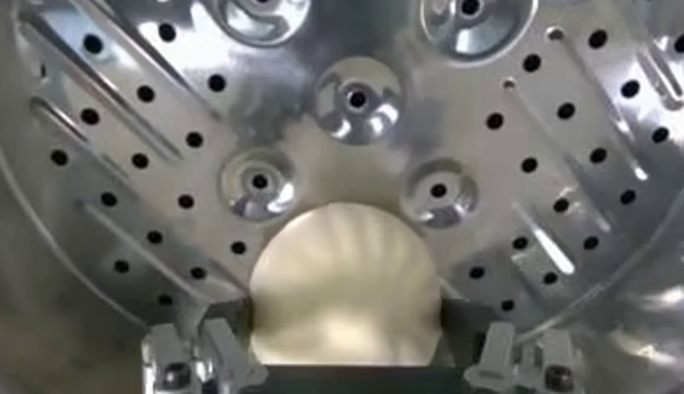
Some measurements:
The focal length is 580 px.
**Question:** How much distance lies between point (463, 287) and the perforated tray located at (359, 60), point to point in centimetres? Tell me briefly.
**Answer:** It comes to 10.9 centimeters.

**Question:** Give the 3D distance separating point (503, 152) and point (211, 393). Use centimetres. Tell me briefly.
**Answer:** About 13.9 centimeters apart.

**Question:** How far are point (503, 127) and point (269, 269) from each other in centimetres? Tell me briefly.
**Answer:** Somewhere around 10.8 centimeters.

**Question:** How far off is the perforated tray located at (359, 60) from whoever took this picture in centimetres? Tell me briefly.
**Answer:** About 21.0 centimeters from the camera.

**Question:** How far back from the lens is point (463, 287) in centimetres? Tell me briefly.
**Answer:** Approximately 25.5 centimeters.

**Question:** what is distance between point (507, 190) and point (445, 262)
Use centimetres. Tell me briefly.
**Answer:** My estimate is 4.0 centimeters.

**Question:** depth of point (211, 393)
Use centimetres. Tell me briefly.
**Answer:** 15.4 centimeters.

